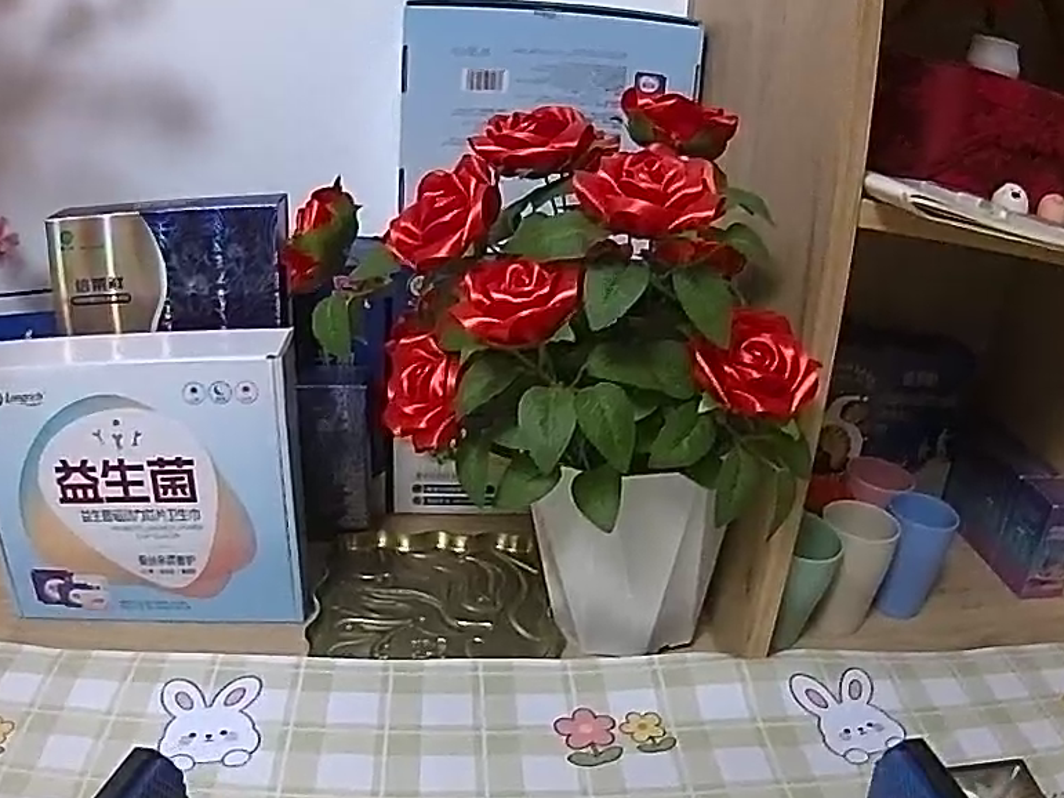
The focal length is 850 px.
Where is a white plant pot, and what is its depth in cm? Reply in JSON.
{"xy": [632, 588], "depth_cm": 62.3}
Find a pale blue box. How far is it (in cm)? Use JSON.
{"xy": [133, 464], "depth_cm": 61.2}
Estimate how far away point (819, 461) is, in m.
0.809
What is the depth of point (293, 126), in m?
0.767
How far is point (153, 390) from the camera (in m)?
0.588
